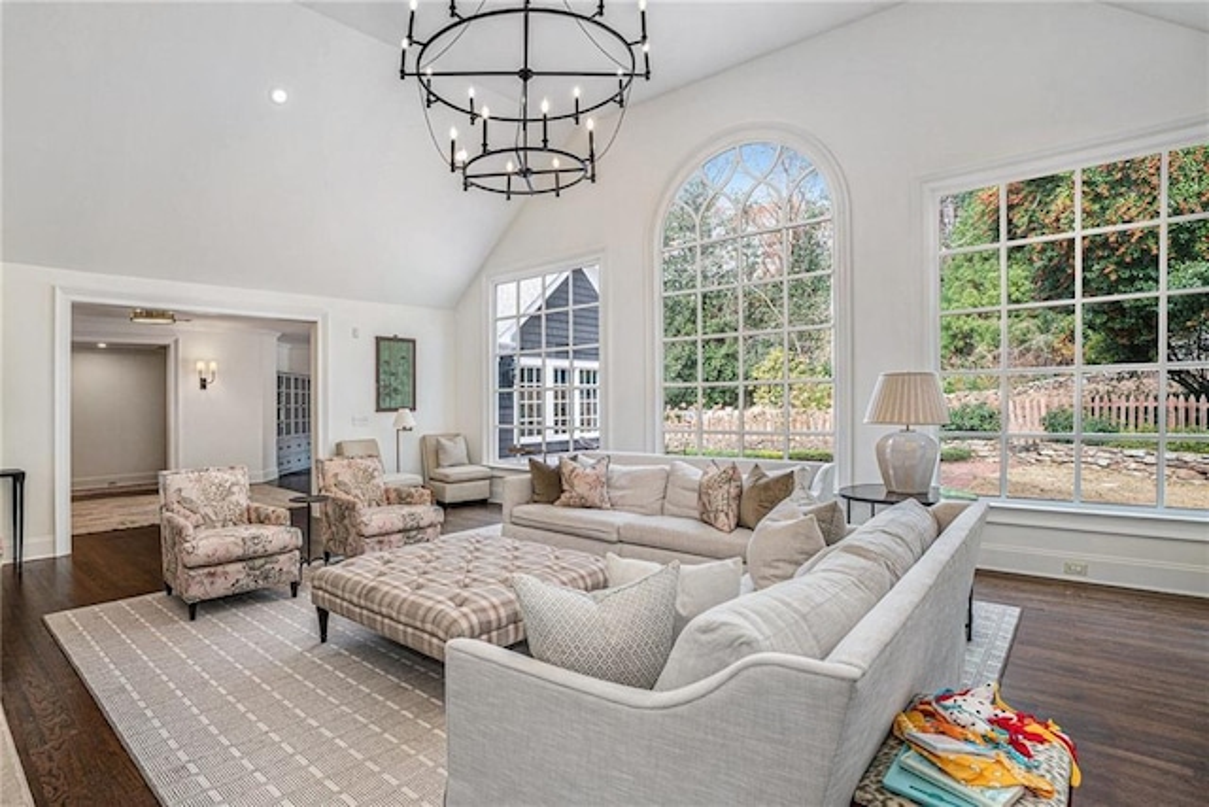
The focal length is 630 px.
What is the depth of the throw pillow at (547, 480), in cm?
499.2
